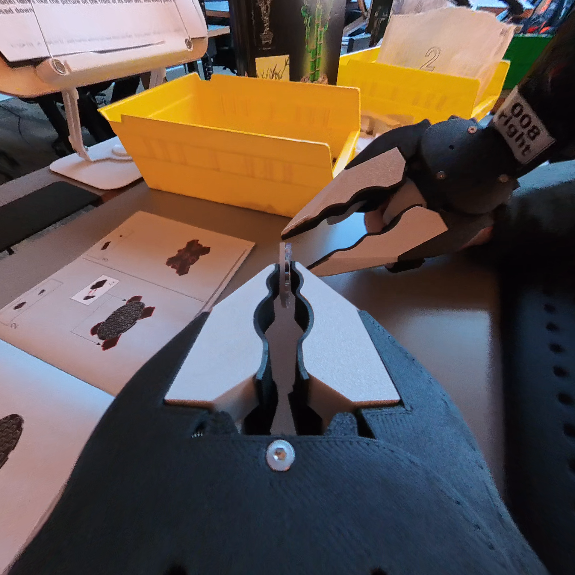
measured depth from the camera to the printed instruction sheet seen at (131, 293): 243 mm
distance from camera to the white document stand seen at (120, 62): 294 mm
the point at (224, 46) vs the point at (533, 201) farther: The point at (224, 46)
